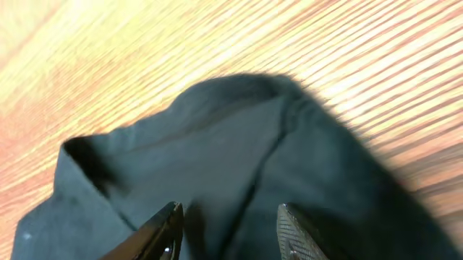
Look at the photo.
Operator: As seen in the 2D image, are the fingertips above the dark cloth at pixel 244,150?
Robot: no
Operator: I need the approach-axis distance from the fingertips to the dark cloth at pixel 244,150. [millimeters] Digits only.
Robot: 28
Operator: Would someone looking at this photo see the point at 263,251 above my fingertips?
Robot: no
